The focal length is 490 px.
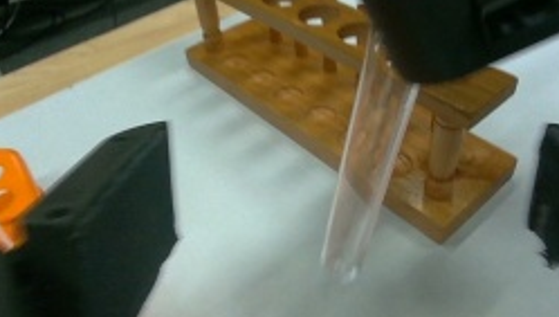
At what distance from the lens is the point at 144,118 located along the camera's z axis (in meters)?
0.345

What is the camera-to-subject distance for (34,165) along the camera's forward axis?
0.321m

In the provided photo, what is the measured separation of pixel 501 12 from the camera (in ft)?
0.277

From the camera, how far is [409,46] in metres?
0.089

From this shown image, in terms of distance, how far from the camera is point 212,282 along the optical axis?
0.806 ft

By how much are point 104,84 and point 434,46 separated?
1.103 feet

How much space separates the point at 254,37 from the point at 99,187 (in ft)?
1.035

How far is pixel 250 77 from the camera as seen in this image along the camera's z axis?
0.343m

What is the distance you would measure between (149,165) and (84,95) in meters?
0.311

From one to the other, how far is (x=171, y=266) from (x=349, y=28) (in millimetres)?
151

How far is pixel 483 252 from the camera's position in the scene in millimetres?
239

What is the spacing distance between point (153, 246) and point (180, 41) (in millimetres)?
348

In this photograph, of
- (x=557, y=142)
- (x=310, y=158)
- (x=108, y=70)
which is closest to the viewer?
(x=557, y=142)

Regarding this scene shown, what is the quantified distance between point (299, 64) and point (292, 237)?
0.139 meters

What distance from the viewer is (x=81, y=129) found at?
34.3 centimetres

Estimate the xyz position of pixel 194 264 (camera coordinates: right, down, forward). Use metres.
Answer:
(-0.043, 0.054, 0.255)

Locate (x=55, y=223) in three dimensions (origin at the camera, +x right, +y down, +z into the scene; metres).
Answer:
(-0.031, 0.009, 0.069)

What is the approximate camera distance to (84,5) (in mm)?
1876

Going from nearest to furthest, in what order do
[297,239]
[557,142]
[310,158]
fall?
[557,142]
[297,239]
[310,158]

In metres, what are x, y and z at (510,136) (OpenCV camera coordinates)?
(0.143, -0.014, 0.293)

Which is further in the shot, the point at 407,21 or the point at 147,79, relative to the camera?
the point at 147,79

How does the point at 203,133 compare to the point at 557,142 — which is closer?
the point at 557,142

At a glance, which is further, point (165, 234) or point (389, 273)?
point (389, 273)
